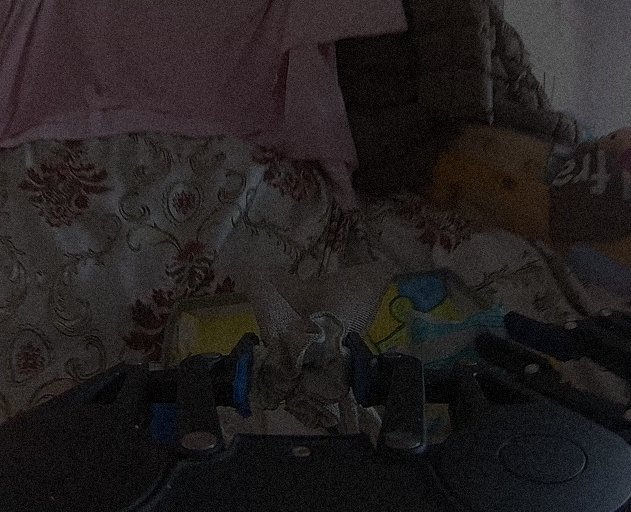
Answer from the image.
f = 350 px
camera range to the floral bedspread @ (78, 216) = 38.9 cm
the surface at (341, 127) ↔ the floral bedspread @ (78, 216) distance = 48.3 cm
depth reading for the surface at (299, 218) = 52.7 cm
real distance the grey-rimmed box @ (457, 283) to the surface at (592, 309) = 18.7 cm
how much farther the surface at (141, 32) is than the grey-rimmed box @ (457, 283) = 20.2 cm
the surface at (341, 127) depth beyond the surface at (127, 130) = 13.1 cm
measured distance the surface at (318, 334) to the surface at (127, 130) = 54.4 cm
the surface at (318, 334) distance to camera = 13.7 cm
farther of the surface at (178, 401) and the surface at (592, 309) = the surface at (592, 309)
